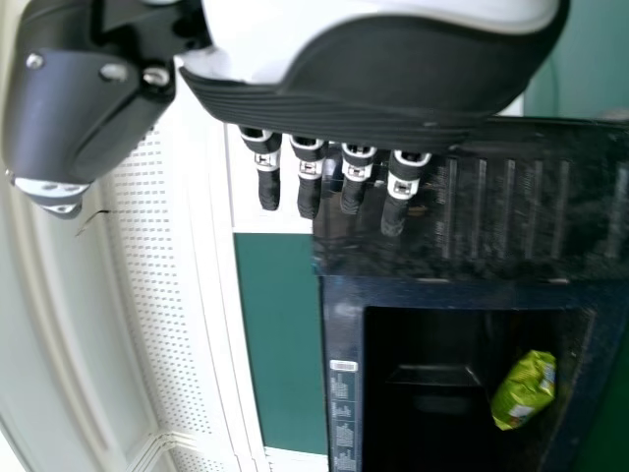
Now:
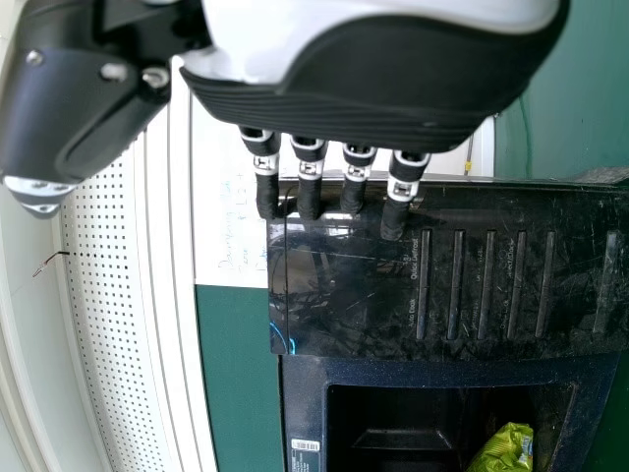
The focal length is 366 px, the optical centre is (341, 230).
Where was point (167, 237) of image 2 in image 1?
[205, 188]
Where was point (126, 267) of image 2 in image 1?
[166, 220]
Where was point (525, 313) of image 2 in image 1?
[543, 235]
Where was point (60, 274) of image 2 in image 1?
[101, 232]
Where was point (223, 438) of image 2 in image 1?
[262, 379]
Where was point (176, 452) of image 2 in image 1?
[217, 396]
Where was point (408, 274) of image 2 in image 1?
[434, 199]
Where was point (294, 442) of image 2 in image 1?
[333, 362]
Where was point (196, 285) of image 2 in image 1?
[235, 233]
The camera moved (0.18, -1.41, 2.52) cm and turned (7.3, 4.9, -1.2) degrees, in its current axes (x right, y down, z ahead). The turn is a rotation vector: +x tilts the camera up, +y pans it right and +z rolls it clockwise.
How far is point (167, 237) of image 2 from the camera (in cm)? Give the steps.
Match in image 1: (205, 188)
Lens distortion: too large to triangulate
Depth ≈ 67.6 cm
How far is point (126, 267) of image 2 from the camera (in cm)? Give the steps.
Match in image 1: (166, 220)
Lens distortion: too large to triangulate
Depth ≈ 68.7 cm
